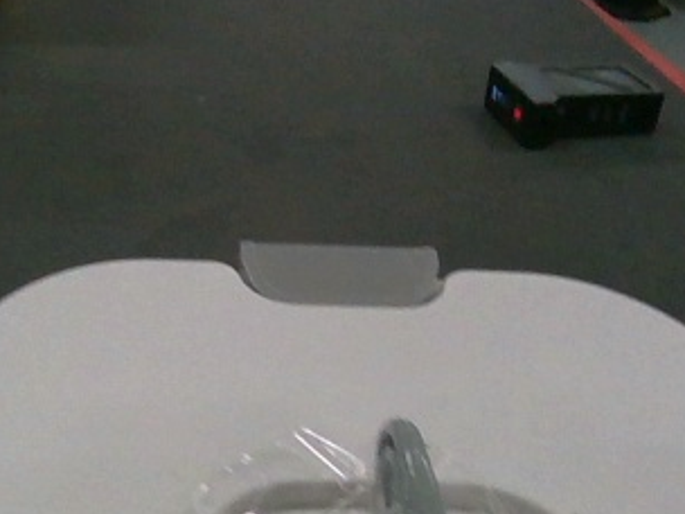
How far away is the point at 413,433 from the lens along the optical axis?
234 mm

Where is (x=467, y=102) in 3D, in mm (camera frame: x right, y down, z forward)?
(120, -151, 925)

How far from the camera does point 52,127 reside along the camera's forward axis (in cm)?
80.2

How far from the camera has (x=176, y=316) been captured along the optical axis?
0.878ft

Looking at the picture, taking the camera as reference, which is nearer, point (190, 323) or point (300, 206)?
point (190, 323)

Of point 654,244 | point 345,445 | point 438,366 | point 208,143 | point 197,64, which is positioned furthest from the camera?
point 197,64

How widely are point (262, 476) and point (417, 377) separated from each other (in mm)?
61

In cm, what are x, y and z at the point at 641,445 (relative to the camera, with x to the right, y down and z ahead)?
(7.9, 5.1, 24.8)

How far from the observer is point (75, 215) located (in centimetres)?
67.4

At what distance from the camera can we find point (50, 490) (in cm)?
20.7

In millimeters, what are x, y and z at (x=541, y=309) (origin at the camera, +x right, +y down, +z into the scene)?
(62, 17, 295)

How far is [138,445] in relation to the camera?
22.2cm

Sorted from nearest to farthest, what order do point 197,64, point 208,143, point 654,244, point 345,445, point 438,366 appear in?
point 345,445, point 438,366, point 654,244, point 208,143, point 197,64

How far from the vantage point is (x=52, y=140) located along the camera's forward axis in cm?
77.9

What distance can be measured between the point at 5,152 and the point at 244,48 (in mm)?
344

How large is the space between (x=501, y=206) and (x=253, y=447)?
1.782ft

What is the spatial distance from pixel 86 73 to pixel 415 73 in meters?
0.342

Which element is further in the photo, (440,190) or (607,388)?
(440,190)

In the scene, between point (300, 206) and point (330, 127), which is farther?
point (330, 127)

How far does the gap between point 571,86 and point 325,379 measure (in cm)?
67.3

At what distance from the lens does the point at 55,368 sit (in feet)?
0.794

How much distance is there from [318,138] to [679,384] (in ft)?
1.921

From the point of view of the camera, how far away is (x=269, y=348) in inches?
10.28
